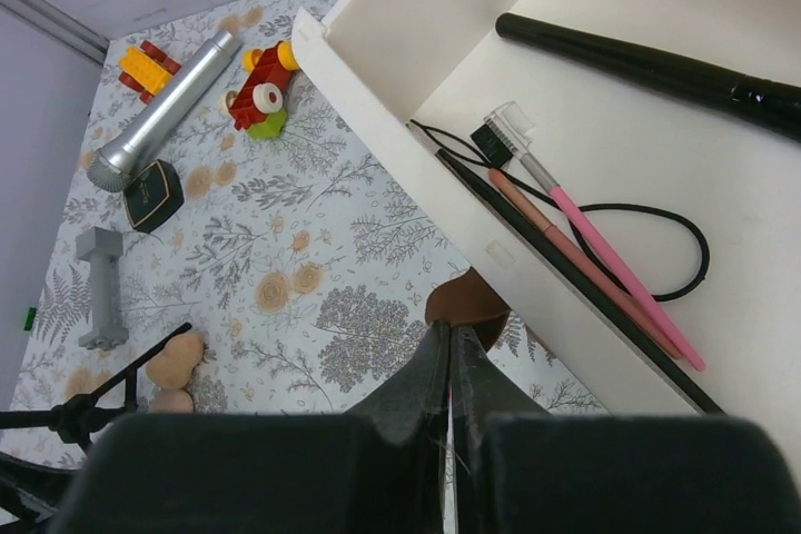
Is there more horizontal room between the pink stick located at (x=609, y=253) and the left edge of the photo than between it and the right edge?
yes
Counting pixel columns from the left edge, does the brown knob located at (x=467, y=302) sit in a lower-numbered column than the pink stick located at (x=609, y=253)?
yes
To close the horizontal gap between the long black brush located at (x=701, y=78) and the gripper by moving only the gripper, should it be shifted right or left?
right
